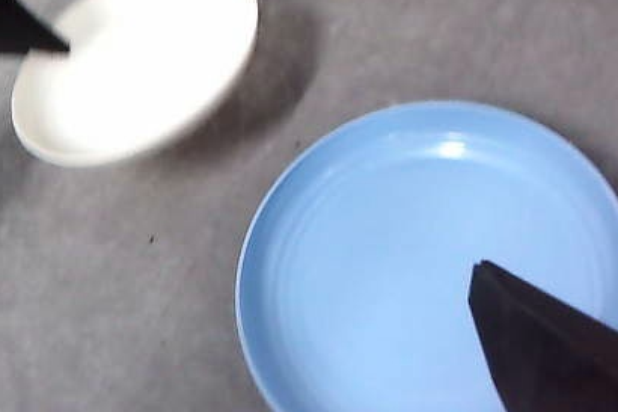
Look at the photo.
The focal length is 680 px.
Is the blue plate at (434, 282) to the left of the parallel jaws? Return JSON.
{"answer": false}
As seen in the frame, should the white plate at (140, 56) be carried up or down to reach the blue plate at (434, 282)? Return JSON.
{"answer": "down"}
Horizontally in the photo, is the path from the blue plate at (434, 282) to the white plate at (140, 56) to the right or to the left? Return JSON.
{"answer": "left"}
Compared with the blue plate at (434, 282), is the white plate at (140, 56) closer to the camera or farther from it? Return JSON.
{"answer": "farther"}
